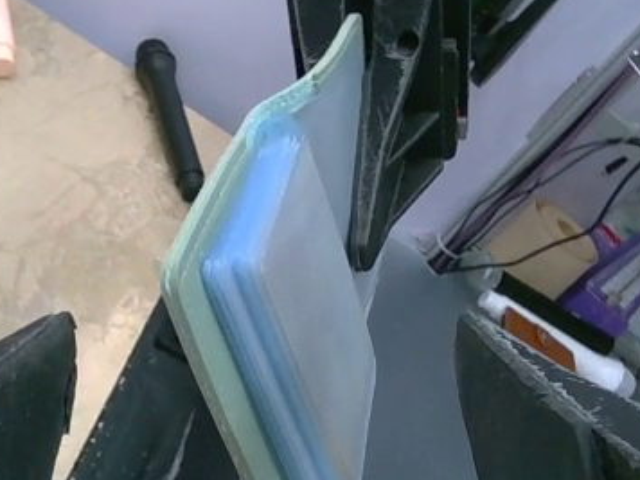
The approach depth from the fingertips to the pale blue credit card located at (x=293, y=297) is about 1.3 centimetres.
